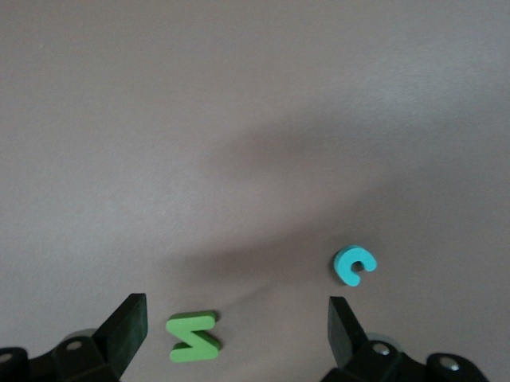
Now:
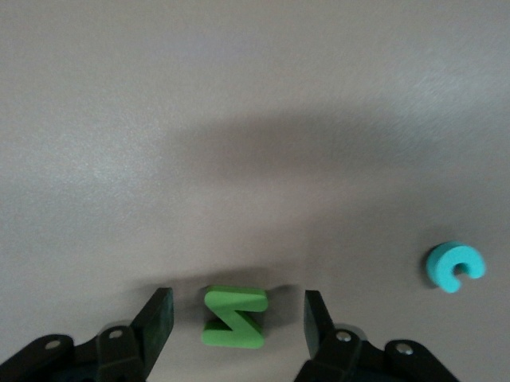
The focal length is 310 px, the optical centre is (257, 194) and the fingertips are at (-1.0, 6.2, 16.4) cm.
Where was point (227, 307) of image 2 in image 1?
[184, 330]
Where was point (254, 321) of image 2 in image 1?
[210, 337]
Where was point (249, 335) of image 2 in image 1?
[206, 349]
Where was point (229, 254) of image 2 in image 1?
[185, 281]
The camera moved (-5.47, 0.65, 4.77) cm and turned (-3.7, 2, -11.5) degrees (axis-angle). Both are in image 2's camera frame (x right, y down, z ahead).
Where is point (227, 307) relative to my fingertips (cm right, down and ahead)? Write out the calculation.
Match in image 1: (184, 330)
Lens distortion: small
With the camera's turn undone = (184, 330) rotated by (3.7, -2, 11.5) degrees = (151, 290)
Shift in x = 151 − 227 = -76 px
Pixels from centre = 151 − 257 = -106 px
Depth = (focal length × move right − pixels from centre × move ahead) / shift = (310 × (-5.47) − (-106) × 4.77) / (-76) = (-1695.7 − (-505.62)) / (-76) = -1190.08 / (-76) = 15.7 cm
Right of the camera = (x − centre x) × depth / focal length = (227 − 257) × 15.7 / 310 = -1.5 cm
Down from the camera = (y − centre y) × depth / focal length = (307 − 194) × 15.7 / 310 = 5.7 cm
Offset = (right, down, depth) − fingertips = (-1.5, 5.7, 15.7) − (-1.0, 6.2, 16.4) = (-0.5, -0.5, -0.7) cm
Between the fingers? yes
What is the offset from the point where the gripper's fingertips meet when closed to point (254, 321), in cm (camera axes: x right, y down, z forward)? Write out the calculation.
Match in image 1: (210, 337)
Lens distortion: small
With the camera's turn undone = (210, 337) rotated by (3.7, -2, 11.5) degrees = (175, 302)
Shift in x = 175 − 254 = -79 px
Pixels from centre = 175 − 257 = -82 px
Depth = (focal length × move right − pixels from centre × move ahead) / shift = (310 × (-5.47) − (-82) × 4.77) / (-79) = (-1695.7 − (-391.14)) / (-79) = -1304.56 / (-79) = 16.5 cm
Right of the camera = (x − centre x) × depth / focal length = (254 − 257) × 16.5 / 310 = -0.2 cm
Down from the camera = (y − centre y) × depth / focal length = (321 − 194) × 16.5 / 310 = 6.8 cm
Offset = (right, down, depth) − fingertips = (-0.2, 6.8, 16.5) − (-1.0, 6.2, 16.4) = (0.8, 0.6, 0.1) cm
Between the fingers? yes
